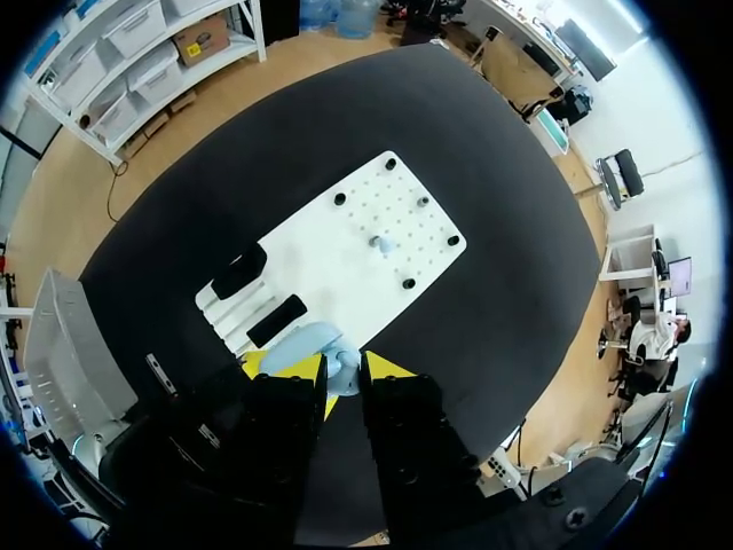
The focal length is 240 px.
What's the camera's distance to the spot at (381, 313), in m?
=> 0.259 m
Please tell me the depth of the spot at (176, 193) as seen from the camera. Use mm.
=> 242 mm
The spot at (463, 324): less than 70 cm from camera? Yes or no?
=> yes
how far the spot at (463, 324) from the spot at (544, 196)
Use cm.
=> 30.5 cm
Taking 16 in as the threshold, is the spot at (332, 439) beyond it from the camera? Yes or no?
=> no
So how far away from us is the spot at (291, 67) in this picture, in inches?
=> 43.1 in
